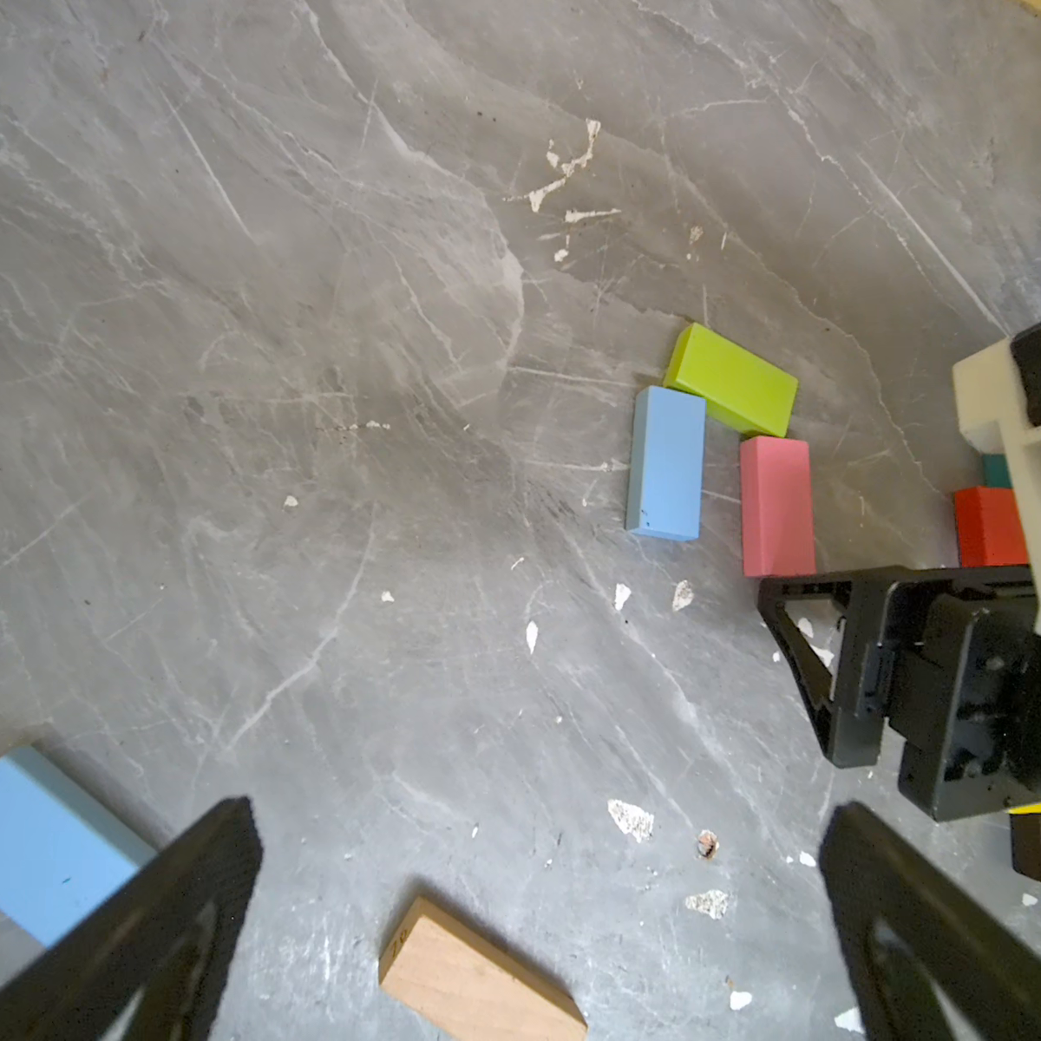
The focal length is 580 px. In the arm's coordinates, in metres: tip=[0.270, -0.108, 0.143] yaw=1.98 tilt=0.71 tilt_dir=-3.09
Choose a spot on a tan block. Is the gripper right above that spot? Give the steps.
Tan block: pixel (475, 978)
Where the gripper would land: (427, 712)
Offset right in the image ≈ 0.017 m
Offset up in the image ≈ -0.081 m
Image right, in the arm's axes = (cos(yaw), sin(yaw)) = (cos(1.98), sin(1.98)) = (-0.398, 0.917)
Image up, in the arm's axes = (-sin(yaw), cos(yaw)) = (-0.917, -0.398)
Move = offset right · image right + offset up · image up = 0.017 · (-0.398, 0.917) + (-0.081) · (-0.917, -0.398) = (0.068, 0.048) m
Target = tip + move = (0.270, -0.108) + (0.068, 0.048) = (0.338, -0.060) m
Length of the move = √(0.068² + 0.048²) = 0.083 m
Lined up (within 0.02 m)? 0.083 ≥ 0.02, so no
